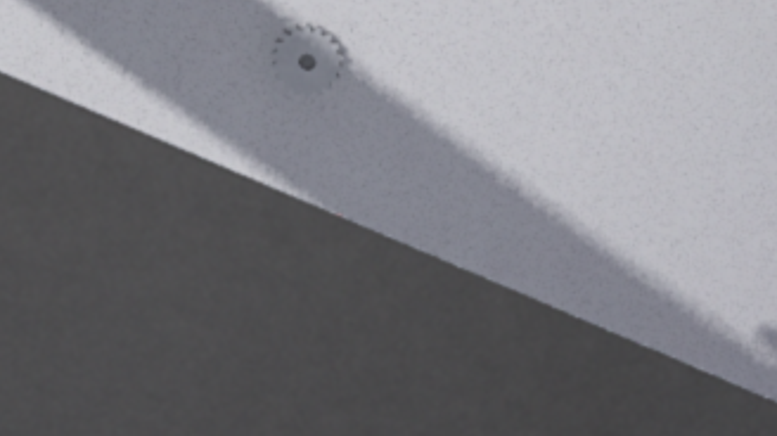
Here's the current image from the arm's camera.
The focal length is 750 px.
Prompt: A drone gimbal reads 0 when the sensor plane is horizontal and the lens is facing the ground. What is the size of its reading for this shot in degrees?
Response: 28

